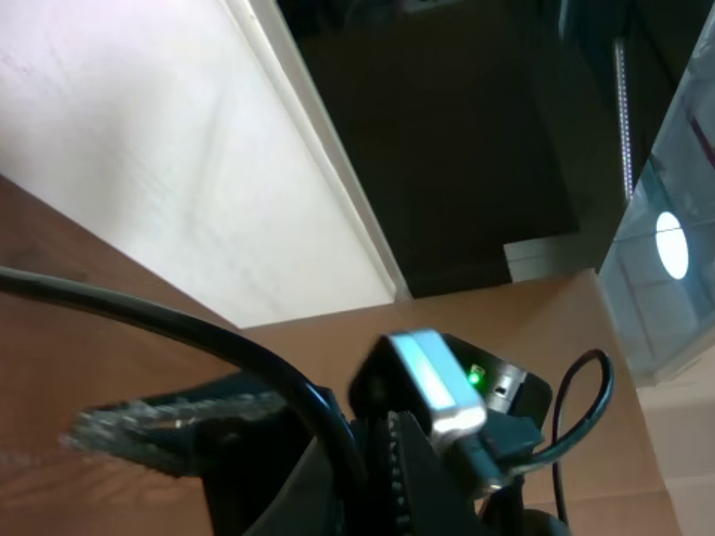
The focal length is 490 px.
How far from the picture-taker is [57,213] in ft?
2.125

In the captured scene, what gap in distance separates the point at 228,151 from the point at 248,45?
15.0 centimetres

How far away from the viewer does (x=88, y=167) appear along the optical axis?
58.1 cm

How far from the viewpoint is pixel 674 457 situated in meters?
2.724

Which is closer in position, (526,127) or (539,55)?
(539,55)

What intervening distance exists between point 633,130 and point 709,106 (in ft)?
7.893

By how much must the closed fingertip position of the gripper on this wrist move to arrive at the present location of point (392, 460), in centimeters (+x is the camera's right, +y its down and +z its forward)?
(0.4, -0.3, -1.9)

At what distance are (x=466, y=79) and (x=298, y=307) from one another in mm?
584

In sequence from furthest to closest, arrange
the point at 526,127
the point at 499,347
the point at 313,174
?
the point at 499,347
the point at 526,127
the point at 313,174

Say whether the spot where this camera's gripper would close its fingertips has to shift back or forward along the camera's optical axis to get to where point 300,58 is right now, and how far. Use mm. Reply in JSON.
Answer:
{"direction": "forward", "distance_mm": 416}

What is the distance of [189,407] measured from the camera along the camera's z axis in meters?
0.177

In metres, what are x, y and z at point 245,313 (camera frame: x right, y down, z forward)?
(-0.235, 0.095, 1.023)

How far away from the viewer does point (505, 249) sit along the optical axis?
996mm

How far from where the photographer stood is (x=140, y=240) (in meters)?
0.734

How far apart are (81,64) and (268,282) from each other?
1.660ft

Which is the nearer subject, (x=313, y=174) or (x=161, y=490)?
(x=313, y=174)

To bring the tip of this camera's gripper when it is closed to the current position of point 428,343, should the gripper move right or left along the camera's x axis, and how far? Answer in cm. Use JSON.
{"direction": "right", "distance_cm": 2.3}

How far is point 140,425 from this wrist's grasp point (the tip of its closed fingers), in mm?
104

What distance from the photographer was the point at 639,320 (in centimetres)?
314.6

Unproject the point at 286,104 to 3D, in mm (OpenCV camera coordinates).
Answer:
(-76, -176, 524)

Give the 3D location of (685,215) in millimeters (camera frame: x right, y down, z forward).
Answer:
(2013, -324, 2886)

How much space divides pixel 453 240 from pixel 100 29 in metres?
0.681

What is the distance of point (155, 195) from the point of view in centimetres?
64.0

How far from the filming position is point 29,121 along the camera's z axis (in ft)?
1.666

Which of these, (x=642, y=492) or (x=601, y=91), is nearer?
(x=601, y=91)

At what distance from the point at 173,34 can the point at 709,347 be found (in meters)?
2.051

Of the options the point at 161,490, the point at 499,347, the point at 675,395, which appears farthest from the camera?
the point at 675,395
